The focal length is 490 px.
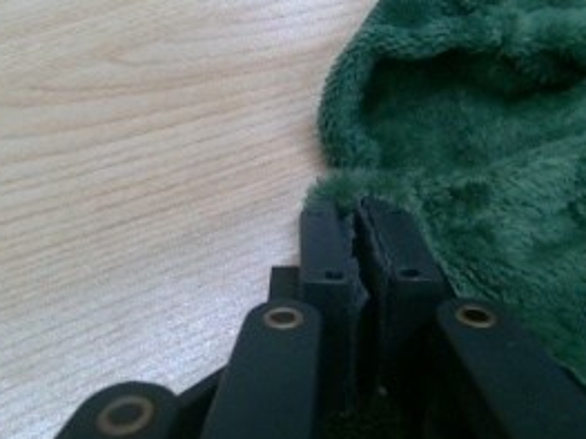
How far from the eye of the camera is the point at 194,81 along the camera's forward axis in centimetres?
13.4

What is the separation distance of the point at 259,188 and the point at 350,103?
0.111ft

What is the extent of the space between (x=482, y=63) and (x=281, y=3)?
6.6 cm

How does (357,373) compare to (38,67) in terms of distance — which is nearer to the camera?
(357,373)

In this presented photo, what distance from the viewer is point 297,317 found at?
7.0 centimetres

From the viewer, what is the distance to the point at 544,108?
11.4cm

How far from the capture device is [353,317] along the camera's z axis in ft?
0.260

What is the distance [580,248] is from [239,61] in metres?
0.099

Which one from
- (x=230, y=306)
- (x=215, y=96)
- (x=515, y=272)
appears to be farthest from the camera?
(x=215, y=96)

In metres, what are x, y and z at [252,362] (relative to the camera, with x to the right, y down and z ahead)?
(-0.005, 0.018, 0.061)

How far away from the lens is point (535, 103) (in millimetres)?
115

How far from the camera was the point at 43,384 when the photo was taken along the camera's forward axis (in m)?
0.101

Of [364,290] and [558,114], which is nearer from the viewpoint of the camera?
[364,290]

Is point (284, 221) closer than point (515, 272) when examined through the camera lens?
No

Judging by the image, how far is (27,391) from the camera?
0.100m

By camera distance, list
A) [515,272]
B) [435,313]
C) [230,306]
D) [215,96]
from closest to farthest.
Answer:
[435,313] → [515,272] → [230,306] → [215,96]

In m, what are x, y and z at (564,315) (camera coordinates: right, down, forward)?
(0.050, 0.017, 0.087)

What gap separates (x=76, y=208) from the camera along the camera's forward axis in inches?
4.57

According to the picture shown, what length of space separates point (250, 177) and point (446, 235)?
52mm

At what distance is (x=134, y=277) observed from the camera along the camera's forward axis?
11.1 centimetres

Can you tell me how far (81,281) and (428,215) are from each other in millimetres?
78

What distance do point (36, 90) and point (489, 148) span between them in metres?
0.114

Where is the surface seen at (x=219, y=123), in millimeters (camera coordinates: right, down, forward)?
(-20, -26, 129)
